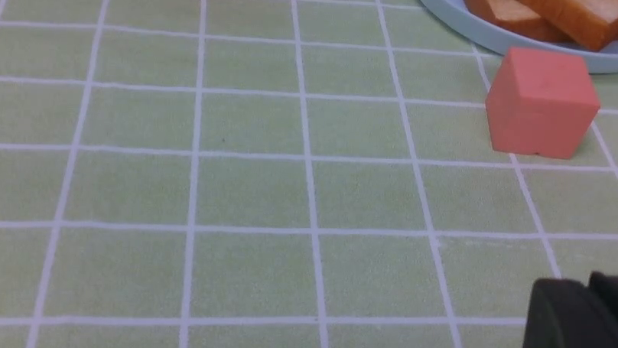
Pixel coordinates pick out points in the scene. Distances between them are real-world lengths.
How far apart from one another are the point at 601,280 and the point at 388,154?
19.5cm

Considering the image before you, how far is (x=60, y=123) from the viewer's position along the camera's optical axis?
0.29m

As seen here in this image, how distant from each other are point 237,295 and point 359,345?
1.82 inches

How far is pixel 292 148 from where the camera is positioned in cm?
29.9

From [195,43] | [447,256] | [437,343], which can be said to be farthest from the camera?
[195,43]

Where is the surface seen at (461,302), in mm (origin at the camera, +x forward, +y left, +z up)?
(259, -57, -48)

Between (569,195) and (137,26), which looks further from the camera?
(137,26)

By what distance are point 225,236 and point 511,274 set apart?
112mm

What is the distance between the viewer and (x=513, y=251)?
27.9 cm

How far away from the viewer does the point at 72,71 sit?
311 mm

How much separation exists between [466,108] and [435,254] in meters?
0.09

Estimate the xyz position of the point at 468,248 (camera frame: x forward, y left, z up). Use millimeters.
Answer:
(276, -64, -30)

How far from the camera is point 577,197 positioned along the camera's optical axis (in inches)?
11.94

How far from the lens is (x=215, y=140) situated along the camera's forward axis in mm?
295

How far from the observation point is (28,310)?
232 millimetres

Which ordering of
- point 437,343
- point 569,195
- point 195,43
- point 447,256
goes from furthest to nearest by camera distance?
point 195,43 → point 569,195 → point 447,256 → point 437,343

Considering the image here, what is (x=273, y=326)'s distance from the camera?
0.24 metres

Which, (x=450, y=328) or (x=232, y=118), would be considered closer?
(x=450, y=328)

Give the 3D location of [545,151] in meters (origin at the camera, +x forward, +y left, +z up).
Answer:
(0.316, -0.108, 0.010)

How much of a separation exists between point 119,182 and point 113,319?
6.0 cm

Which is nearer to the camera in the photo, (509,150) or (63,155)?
(63,155)

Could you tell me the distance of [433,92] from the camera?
0.34 metres

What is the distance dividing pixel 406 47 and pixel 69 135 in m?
0.17
